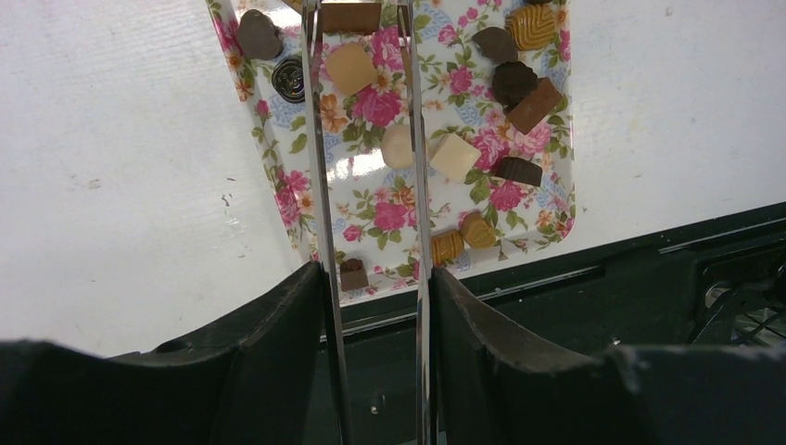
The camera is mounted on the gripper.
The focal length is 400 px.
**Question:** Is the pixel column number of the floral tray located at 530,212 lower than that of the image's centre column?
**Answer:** no

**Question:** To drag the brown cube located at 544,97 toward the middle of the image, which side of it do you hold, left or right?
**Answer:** left

